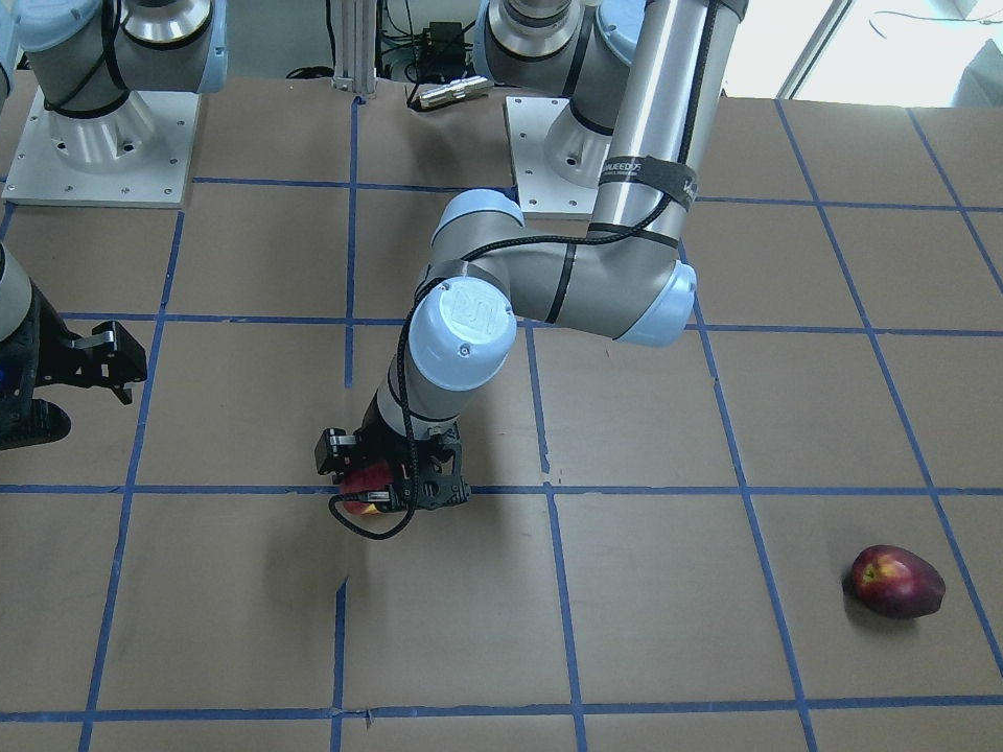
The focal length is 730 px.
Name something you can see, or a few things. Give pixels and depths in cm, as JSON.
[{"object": "dark red apple", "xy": [897, 582], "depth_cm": 76.1}, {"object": "black power adapter", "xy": [442, 41], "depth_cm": 223.3}, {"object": "aluminium frame post", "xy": [354, 20], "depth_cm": 108.6}, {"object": "silver cylindrical connector", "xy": [466, 88], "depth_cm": 118.1}]
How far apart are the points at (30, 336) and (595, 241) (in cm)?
42.5
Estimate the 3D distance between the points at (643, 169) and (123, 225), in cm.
74.9
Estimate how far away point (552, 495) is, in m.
0.86
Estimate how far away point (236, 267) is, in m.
1.00
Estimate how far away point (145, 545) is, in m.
0.81
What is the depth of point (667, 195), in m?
0.58
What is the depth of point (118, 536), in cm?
80.9
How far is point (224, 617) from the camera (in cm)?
77.5
